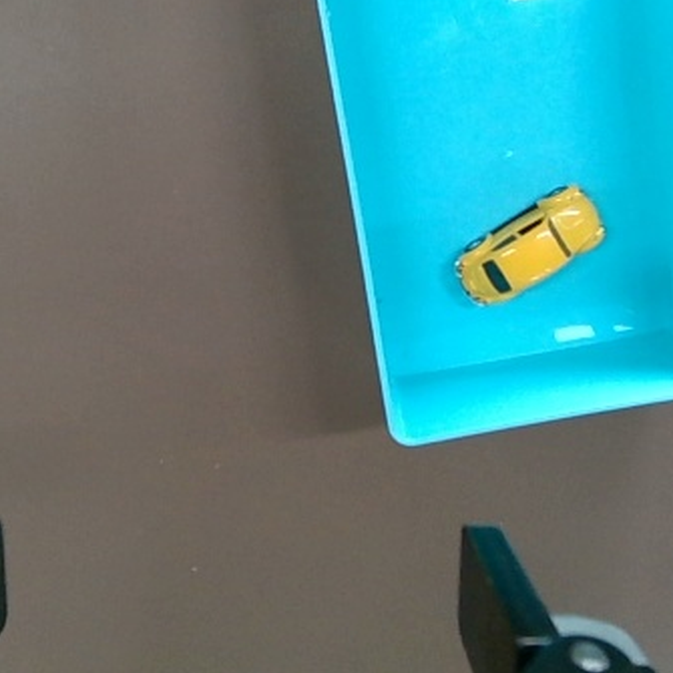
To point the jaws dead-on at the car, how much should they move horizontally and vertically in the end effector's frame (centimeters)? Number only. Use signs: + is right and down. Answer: 17.6, -2.8
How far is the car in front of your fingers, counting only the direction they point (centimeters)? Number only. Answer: 37.2
